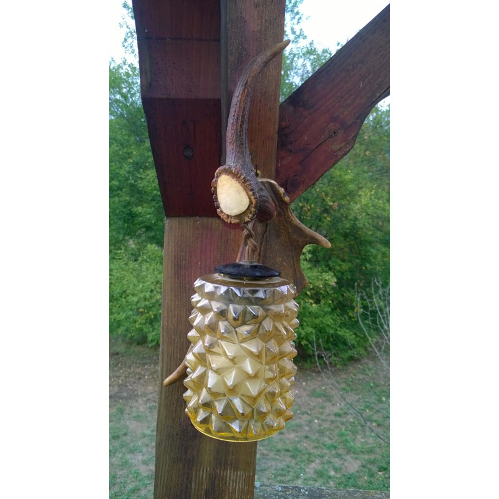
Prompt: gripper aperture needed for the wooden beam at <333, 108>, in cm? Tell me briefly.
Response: 11.6 cm, roughly.

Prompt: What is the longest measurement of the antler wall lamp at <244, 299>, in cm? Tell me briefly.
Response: 52.5 cm, roughly.

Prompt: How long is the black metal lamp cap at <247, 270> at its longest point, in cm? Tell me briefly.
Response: Maybe 8.9 cm.

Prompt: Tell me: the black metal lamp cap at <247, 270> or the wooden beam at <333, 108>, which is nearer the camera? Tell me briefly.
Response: It looks like the black metal lamp cap is nearer.

